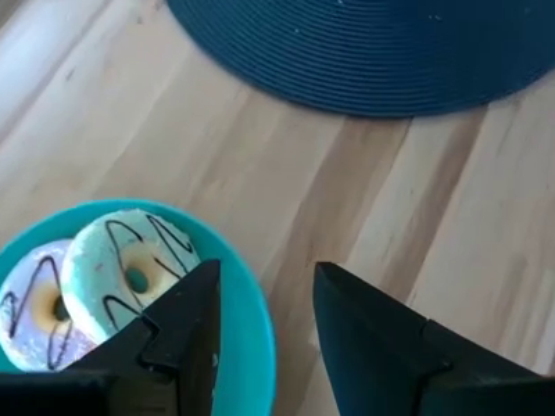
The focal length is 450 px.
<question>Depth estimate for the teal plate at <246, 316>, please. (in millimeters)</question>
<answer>271</answer>
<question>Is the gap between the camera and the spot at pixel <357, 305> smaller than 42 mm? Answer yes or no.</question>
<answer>no</answer>
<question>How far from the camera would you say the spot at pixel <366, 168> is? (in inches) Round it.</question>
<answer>13</answer>
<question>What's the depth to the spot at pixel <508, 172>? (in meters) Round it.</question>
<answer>0.32</answer>
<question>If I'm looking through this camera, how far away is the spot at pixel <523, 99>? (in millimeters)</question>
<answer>342</answer>
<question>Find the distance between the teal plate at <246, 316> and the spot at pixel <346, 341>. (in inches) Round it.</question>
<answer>8</answer>
